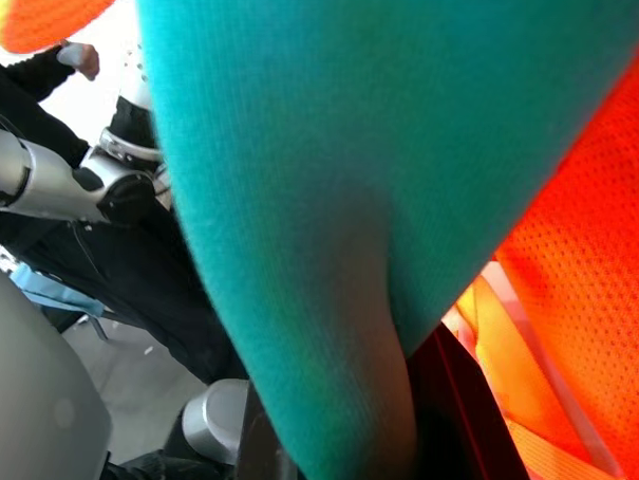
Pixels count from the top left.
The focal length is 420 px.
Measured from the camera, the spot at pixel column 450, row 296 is 0.06 meters away.
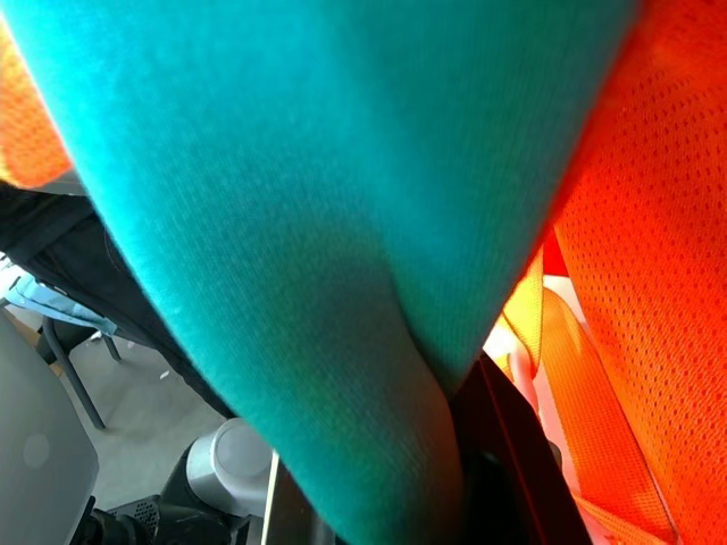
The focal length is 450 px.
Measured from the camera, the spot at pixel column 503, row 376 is 0.07 meters away.
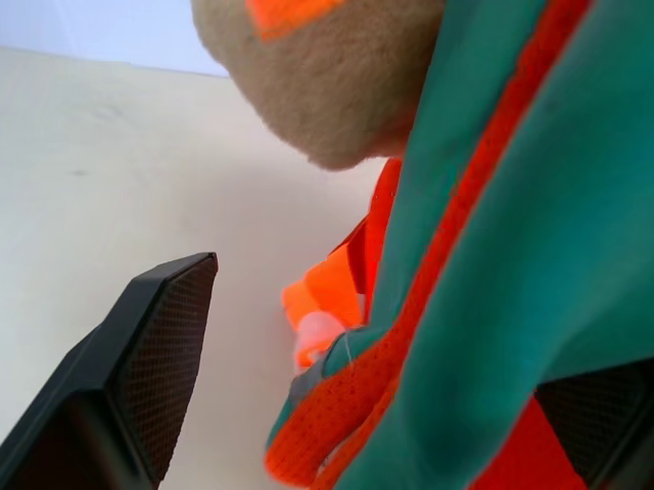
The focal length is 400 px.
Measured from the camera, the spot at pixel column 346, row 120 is 0.09 meters away.
